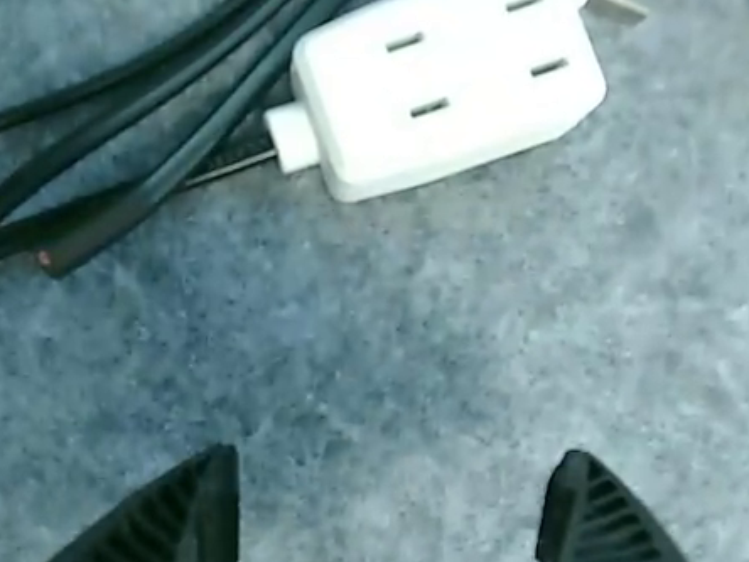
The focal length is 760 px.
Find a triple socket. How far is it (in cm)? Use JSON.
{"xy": [439, 73], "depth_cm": 13.1}
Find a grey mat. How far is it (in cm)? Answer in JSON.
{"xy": [415, 336], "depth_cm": 14.6}
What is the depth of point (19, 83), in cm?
14.4
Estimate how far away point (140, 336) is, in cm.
14.1
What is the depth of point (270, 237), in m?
0.15
